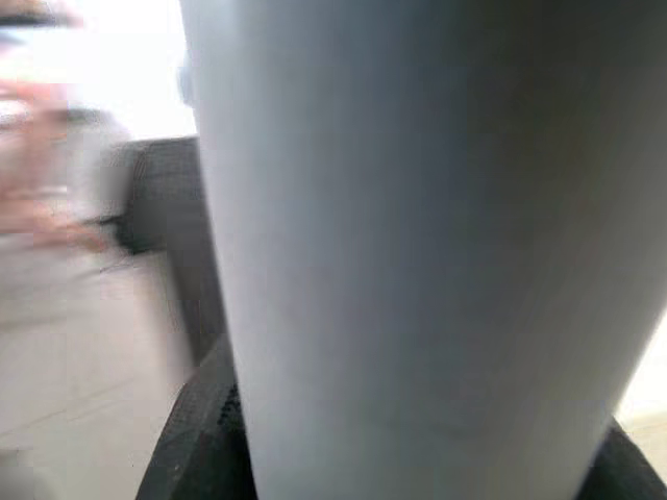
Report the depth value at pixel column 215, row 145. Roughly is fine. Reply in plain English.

Pixel column 215, row 145 sits 0.05 m from the camera.

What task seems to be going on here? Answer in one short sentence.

It isn't clear, because a smooth grey surface blocks most of the view and the rest is blurred.

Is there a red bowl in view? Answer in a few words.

No, there isn't.

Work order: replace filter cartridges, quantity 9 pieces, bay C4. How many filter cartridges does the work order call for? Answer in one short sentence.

The work order calls for 9 pieces.

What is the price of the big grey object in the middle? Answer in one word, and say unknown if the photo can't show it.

Unknown

